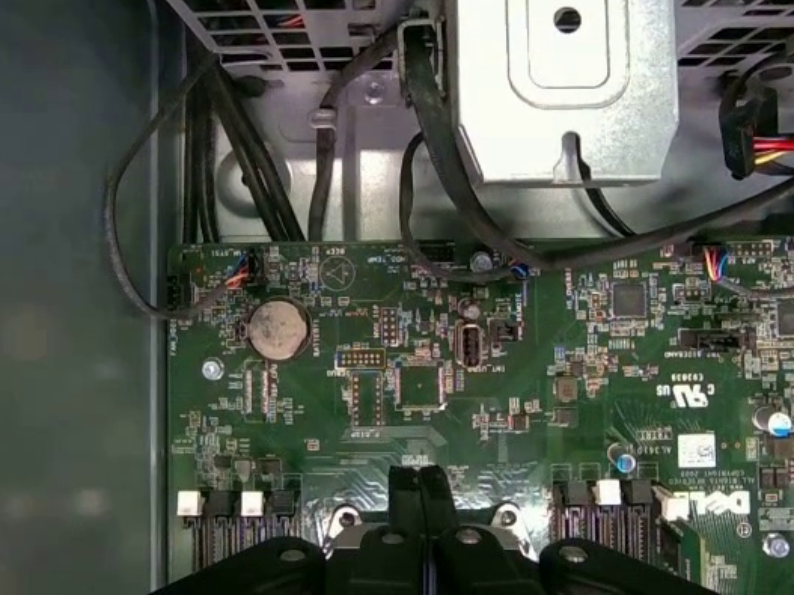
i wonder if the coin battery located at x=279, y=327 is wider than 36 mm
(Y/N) N.
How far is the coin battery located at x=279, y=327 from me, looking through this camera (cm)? 20 cm.
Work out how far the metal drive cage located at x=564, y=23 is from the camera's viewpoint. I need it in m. 0.13 m.
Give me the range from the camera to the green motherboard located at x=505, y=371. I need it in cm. 21 cm.
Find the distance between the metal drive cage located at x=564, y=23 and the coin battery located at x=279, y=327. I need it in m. 0.13 m.
